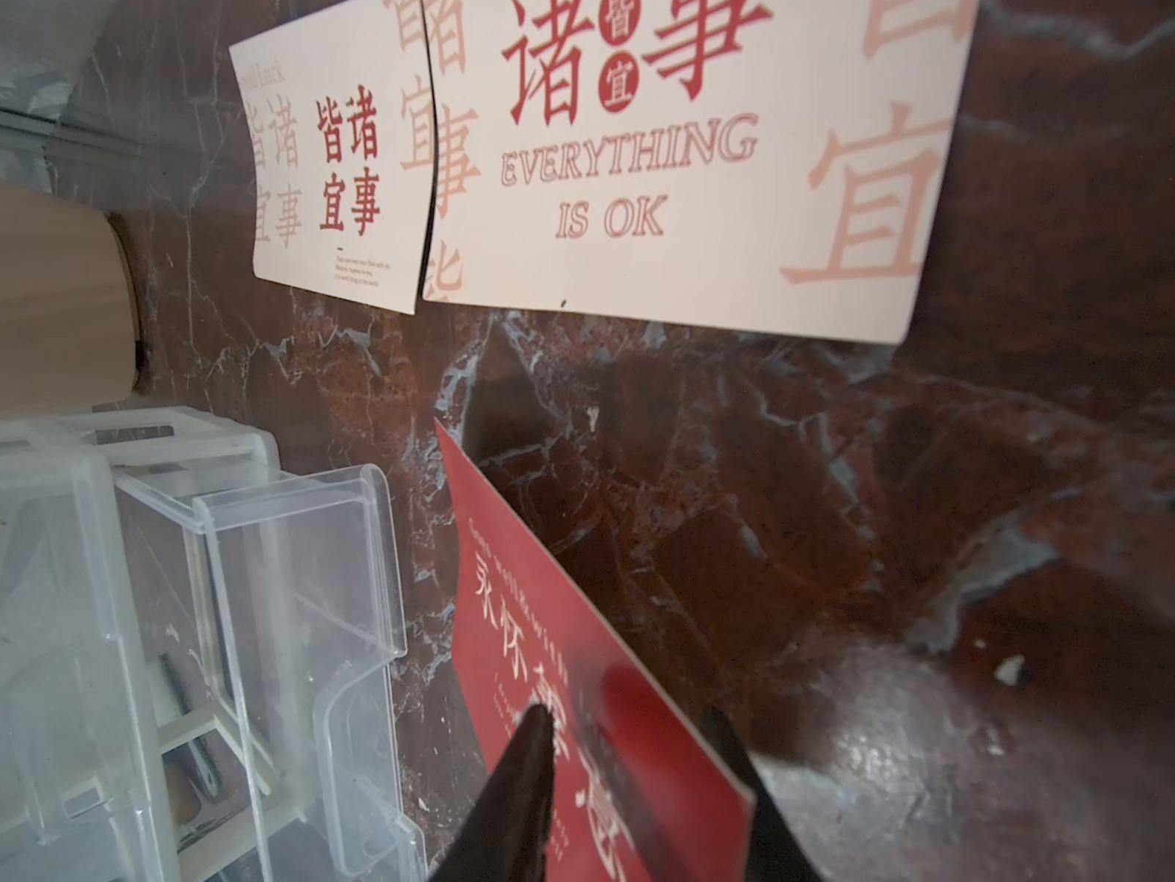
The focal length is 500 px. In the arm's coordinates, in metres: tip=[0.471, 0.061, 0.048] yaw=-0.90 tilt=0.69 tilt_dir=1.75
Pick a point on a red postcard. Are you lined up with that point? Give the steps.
Red postcard: at (524, 610)
Spot straight below the gripper: (622, 726)
Offset right in the picture ~ -0.034 m
Offset up in the picture ~ 0.008 m
Picture right, in the arm's axes = (cos(yaw), sin(yaw)) = (cos(-0.90), sin(-0.90)) = (0.622, -0.783)
Picture up, in the arm's axes = (-sin(yaw), cos(yaw)) = (0.783, 0.622)
Move = offset right * picture right + offset up * picture up = -0.034 * (0.622, -0.783) + 0.008 * (0.783, 0.622) = (-0.015, 0.032) m
Target = tip + move = (0.471, 0.061) + (-0.015, 0.032) = (0.456, 0.093) m
Length of the move = sqrt((-0.015)**2 + 0.032**2) = 0.035 m
Lined up (within 0.02 m)? 0.035 >= 0.02, so no
